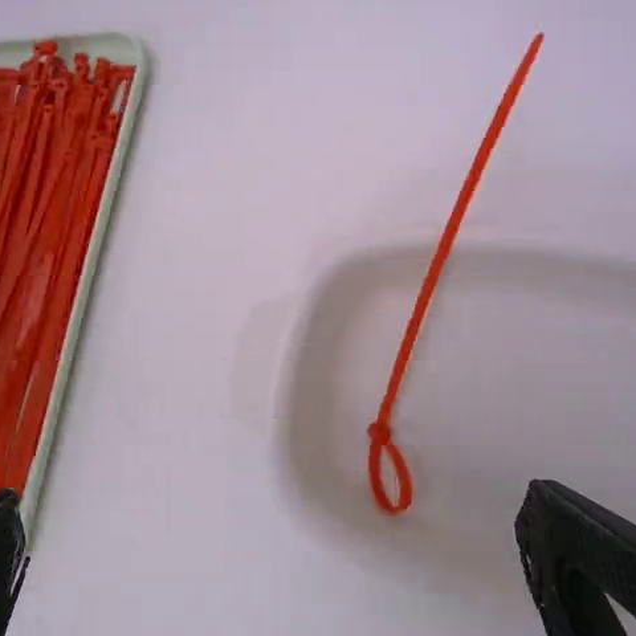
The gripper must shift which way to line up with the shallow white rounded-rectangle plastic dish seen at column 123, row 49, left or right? Easy: left.
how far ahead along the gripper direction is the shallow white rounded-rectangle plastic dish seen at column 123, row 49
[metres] The shallow white rounded-rectangle plastic dish seen at column 123, row 49: 0.336 metres.
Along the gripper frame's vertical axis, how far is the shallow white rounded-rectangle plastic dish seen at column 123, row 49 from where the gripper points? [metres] For the arm to point straight at the shallow white rounded-rectangle plastic dish seen at column 123, row 49, its up/down shift in the tool frame is 0.088 metres up.
